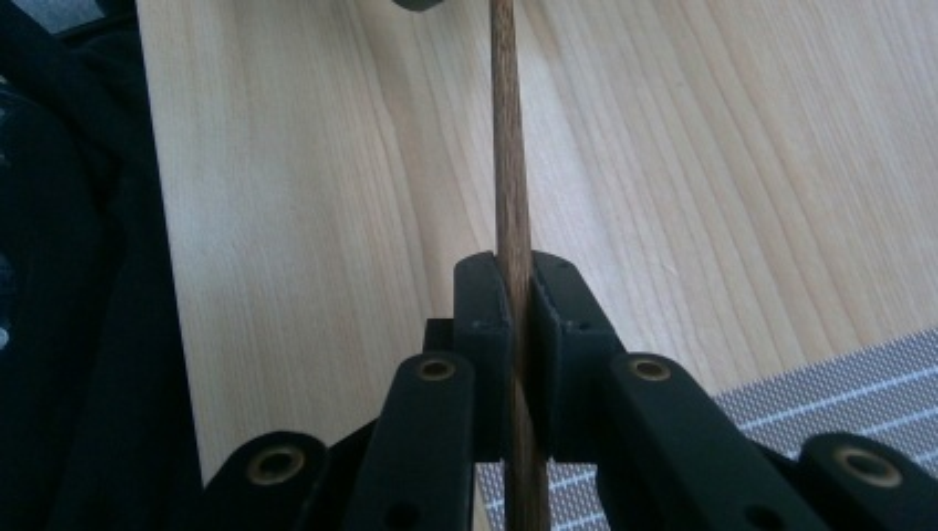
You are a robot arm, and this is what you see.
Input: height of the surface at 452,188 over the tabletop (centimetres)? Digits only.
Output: 0.0
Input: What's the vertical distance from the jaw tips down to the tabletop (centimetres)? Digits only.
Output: 5.8
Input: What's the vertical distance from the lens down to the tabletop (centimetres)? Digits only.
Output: 16.9
